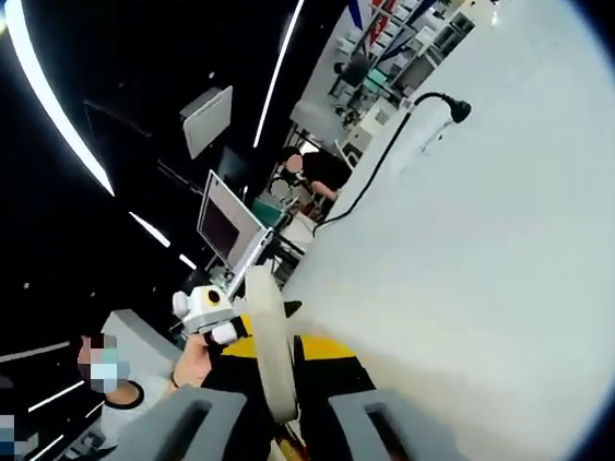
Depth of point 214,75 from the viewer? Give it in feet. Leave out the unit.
8.4
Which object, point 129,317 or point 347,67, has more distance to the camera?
point 129,317
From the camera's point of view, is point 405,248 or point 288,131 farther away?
point 288,131
